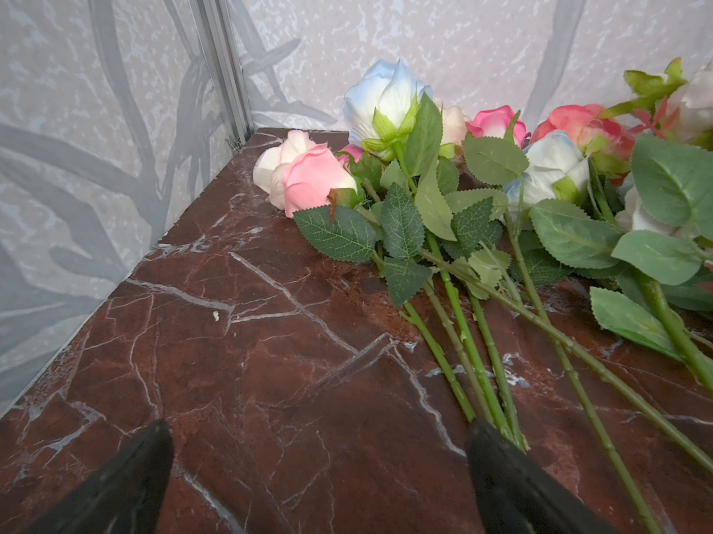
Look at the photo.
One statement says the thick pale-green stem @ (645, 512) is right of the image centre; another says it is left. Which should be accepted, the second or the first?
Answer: The first
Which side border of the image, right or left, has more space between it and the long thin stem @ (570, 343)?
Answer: Left
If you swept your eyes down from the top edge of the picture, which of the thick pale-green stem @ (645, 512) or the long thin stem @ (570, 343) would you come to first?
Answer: The long thin stem
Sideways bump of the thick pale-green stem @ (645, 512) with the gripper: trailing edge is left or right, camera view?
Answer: Left
